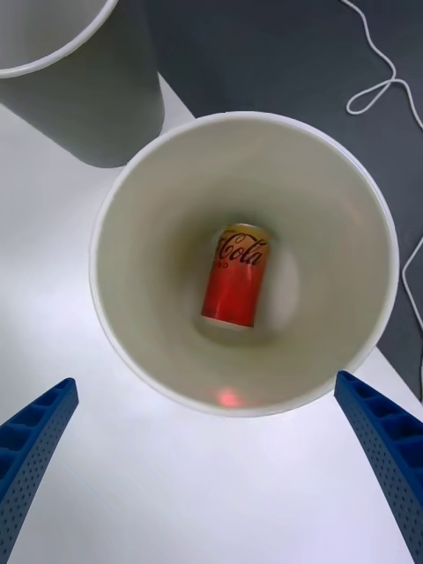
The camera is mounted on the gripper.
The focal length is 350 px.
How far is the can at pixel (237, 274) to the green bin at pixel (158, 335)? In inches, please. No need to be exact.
Close to 5 in.

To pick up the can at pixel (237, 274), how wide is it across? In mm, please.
Roughly 60 mm.

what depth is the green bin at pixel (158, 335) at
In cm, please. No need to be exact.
Close to 31 cm.

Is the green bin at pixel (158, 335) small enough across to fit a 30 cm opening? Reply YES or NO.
YES.

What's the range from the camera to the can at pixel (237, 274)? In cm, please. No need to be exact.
The can at pixel (237, 274) sits about 39 cm away.

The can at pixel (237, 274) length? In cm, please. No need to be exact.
12 cm, roughly.

